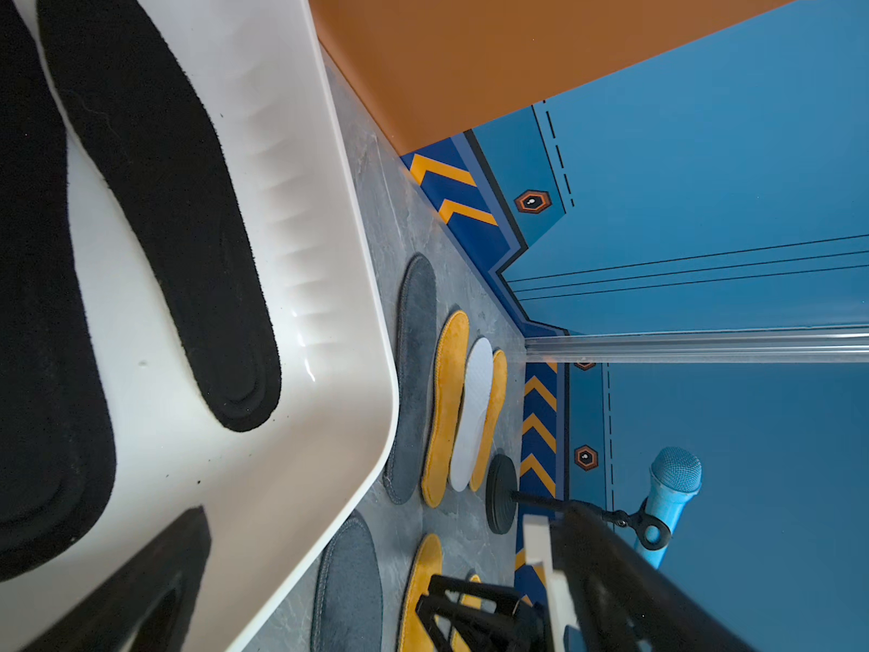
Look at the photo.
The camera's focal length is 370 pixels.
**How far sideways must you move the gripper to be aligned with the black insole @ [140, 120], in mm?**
Approximately 129 millimeters to the left.

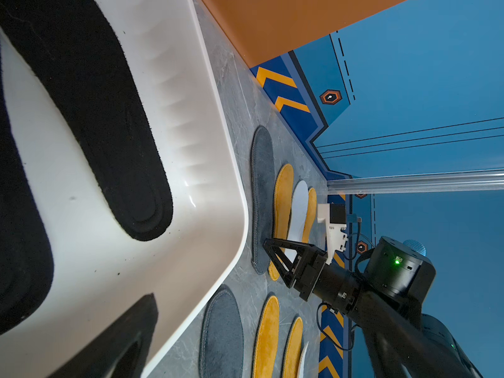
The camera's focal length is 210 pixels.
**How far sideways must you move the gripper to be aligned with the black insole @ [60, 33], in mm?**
Approximately 150 millimeters to the left.

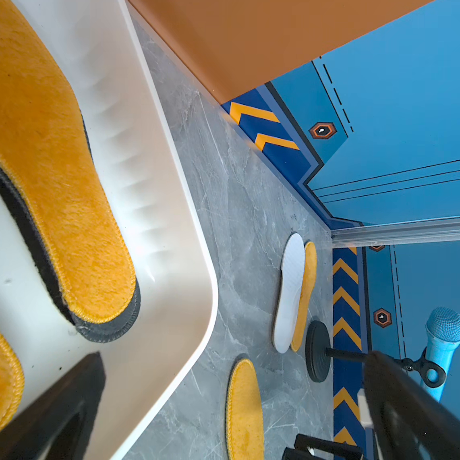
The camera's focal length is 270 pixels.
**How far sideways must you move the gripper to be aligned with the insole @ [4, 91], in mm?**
Approximately 150 millimeters to the left.

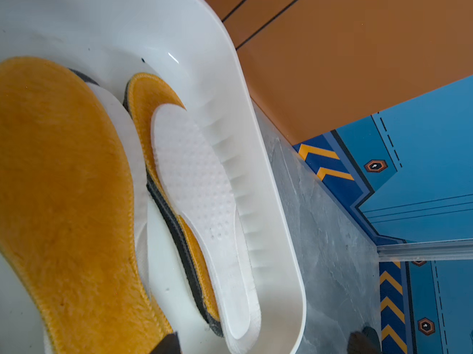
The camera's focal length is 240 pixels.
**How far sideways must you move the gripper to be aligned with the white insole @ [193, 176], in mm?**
Approximately 70 millimeters to the left.

